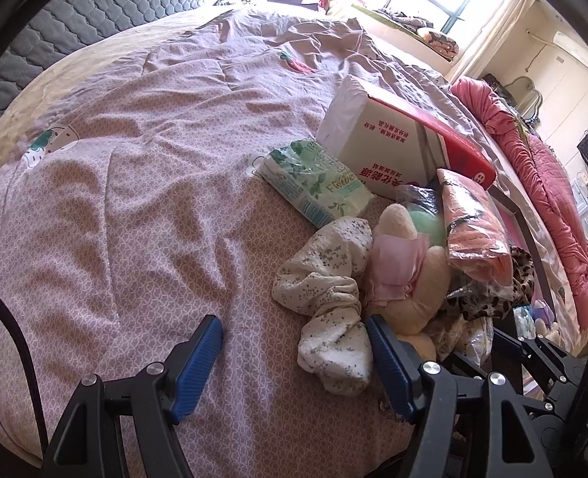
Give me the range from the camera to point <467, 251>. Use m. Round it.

0.09 m.

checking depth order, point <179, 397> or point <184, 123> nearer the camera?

Point <179, 397>.

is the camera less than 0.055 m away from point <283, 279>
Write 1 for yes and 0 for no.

0

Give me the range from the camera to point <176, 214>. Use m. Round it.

0.13 m.

